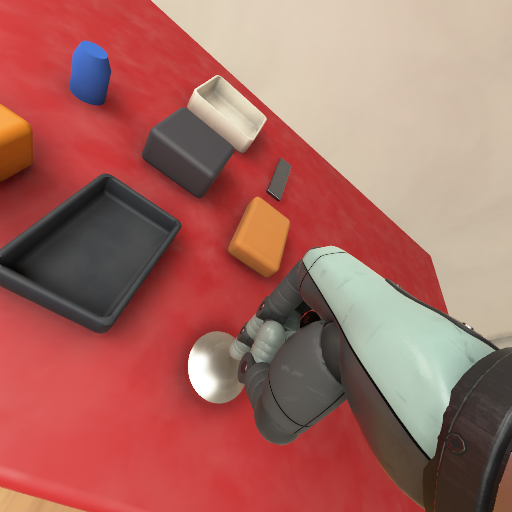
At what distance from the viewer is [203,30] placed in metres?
0.695

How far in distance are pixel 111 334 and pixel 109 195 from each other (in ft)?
0.465

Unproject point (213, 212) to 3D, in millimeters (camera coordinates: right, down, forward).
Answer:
(-58, -59, 356)

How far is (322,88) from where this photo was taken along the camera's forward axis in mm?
720

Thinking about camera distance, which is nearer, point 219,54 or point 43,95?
point 43,95

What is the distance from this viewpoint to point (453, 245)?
0.959 metres

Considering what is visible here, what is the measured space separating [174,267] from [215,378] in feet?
0.406

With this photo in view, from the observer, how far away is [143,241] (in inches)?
10.58

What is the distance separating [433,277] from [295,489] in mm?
703

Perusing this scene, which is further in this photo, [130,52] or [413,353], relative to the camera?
[130,52]

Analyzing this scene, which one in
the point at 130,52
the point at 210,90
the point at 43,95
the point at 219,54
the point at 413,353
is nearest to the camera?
the point at 413,353

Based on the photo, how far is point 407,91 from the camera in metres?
0.680

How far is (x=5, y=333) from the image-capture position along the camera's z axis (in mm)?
181

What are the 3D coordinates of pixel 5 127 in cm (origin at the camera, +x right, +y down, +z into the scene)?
(-19.1, -9.8, 19.9)

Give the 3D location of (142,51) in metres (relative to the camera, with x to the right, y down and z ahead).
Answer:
(-0.192, -0.346, 0.443)

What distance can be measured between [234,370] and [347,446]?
18.7cm

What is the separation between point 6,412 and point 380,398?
222mm

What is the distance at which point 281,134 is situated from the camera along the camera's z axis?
1.999ft

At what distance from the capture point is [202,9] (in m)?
0.665

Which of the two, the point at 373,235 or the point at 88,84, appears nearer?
the point at 88,84

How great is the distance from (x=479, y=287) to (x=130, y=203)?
4.328 ft

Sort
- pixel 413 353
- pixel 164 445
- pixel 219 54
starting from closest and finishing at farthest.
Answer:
pixel 413 353 → pixel 164 445 → pixel 219 54

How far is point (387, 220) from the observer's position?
749mm
